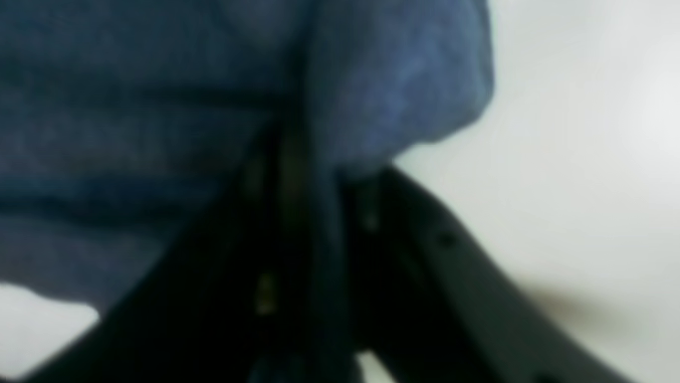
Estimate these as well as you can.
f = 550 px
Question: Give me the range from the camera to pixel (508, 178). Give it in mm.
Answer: About 141 mm.

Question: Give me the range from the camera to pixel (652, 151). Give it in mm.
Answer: About 133 mm.

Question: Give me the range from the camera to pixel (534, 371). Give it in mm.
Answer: About 59 mm.

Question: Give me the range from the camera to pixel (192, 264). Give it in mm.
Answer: About 78 mm.

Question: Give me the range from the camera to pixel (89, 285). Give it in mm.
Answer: About 151 mm.

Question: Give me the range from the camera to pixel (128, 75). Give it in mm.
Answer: About 137 mm.

